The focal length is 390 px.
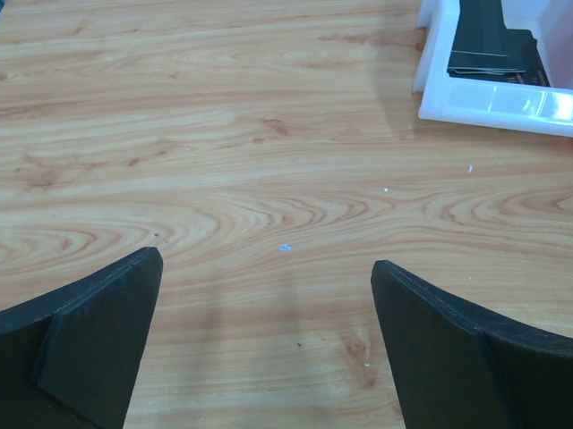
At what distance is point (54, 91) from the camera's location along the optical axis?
330mm

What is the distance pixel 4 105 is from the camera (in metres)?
0.323

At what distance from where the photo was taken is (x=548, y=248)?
24.8 centimetres

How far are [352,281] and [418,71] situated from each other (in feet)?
0.594

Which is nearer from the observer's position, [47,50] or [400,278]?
[400,278]

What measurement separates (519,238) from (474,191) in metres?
0.041

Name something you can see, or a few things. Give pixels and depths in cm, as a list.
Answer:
- table (235, 179): 27.8 cm

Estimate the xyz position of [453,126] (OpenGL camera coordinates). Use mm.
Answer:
(127, 67, -303)

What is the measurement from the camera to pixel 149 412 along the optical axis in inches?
7.76

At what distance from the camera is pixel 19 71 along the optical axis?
1.138 ft

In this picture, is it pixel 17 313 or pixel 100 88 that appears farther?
pixel 100 88

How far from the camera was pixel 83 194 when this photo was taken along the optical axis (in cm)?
27.2

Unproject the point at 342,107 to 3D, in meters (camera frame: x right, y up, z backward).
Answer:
(0.044, 0.086, -0.315)

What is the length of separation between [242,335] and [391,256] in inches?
4.09

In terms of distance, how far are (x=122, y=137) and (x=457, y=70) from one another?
26.9cm

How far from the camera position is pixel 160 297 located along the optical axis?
231 millimetres

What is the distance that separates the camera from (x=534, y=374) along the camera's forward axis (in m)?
0.064

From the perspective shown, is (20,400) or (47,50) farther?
(47,50)
